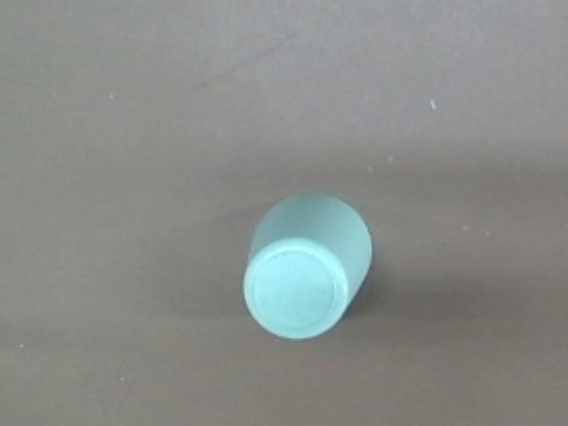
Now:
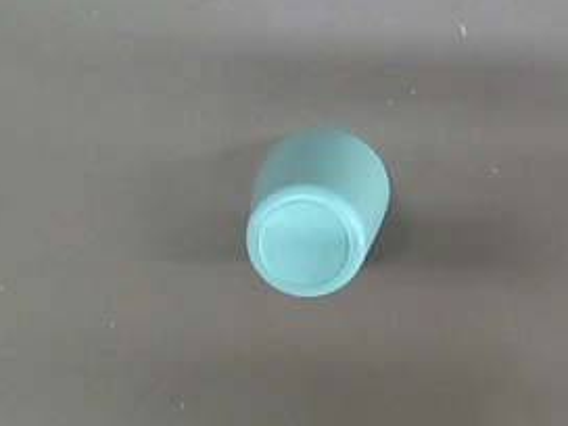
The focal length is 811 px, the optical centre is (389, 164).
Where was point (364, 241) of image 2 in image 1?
[348, 289]
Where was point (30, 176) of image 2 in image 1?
[50, 242]
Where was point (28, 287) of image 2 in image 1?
[45, 344]
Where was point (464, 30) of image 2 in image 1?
[433, 104]
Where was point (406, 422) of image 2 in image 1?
out of view
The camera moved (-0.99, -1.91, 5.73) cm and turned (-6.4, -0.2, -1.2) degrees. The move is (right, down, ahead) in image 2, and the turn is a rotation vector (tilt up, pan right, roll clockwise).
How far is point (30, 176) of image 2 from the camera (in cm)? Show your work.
Match in image 1: (50, 242)
Lens distortion: small
Corrected for the turn = (50, 242) rotated by (6.4, 0.2, 1.2) degrees = (54, 144)
Shift in y = 144 - 176 = -32 px
Pixels from centre = 144 - 164 = -20 px
Depth = (focal length · move down - pixels from centre · move ahead) / shift = (811 · (-1.91) - (-20) · 5.73) / (-32) = (-1549.01 - (-114.6)) / (-32) = -1434.41 / (-32) = 44.8 cm
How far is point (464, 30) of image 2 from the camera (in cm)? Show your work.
Match in image 1: (433, 104)
Lens distortion: small
Corrected for the turn = (433, 104) rotated by (6.4, 0.2, 1.2) degrees = (439, 13)
Shift in x = 439 - 464 = -25 px
Pixels from centre = 439 - 389 = 50 px
Depth = (focal length · move right - pixels from centre · move ahead) / shift = (811 · (-0.99) - 50 · 5.73) / (-25) = (-802.89 - 286.5) / (-25) = -1089.39 / (-25) = 43.6 cm
